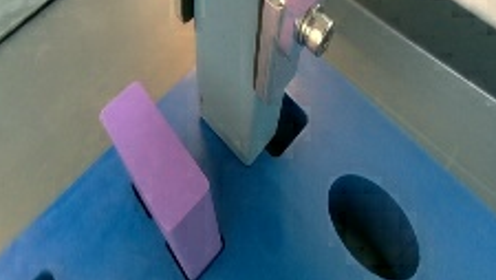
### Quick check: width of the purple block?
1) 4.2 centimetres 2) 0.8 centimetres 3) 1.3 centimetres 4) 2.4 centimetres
4

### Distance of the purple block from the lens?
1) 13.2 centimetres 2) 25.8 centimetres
1

